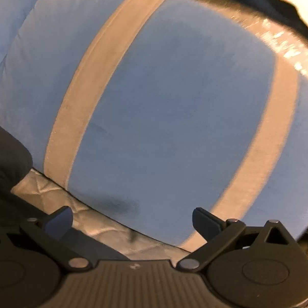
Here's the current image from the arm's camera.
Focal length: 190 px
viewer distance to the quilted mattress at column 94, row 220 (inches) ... 9.2
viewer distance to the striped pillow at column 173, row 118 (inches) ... 7.4
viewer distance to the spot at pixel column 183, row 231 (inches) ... 8.7
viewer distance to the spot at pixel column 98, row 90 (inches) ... 7.3
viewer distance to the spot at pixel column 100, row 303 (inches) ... 1.4
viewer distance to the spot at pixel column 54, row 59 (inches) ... 7.1
